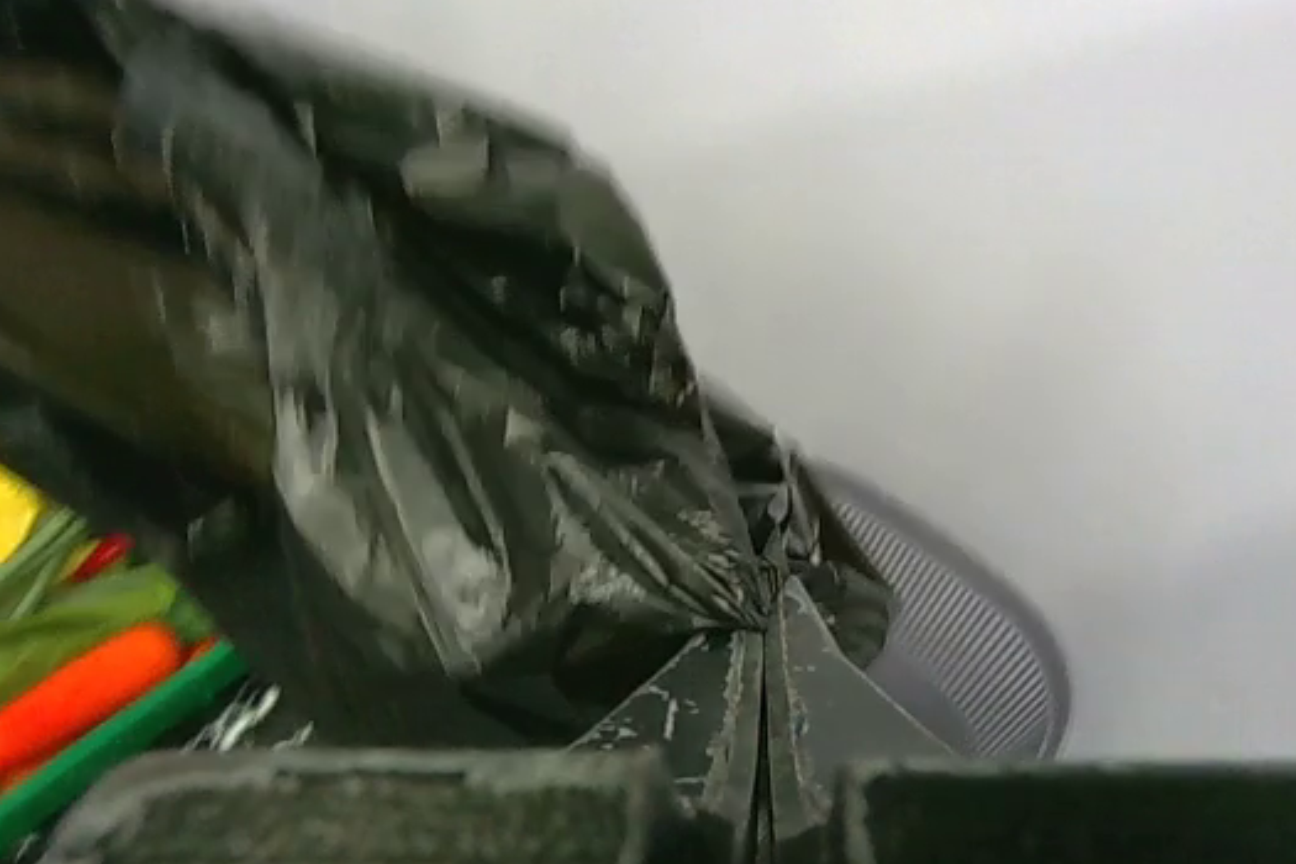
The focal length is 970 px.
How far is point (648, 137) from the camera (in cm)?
62.0
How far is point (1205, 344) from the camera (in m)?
0.519
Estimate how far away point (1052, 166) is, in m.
0.512
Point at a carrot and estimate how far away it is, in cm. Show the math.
Location: (122, 667)
Endpoints: (55, 673), (89, 728)
Span in the image = sqrt((89 - 55)**2 + (728 - 673)**2) = 65 px
Real span ~ 4.1 cm
Distance from the camera = focal length * real span / span in the image = 970 * 4.1 / 65 = 61.2 cm
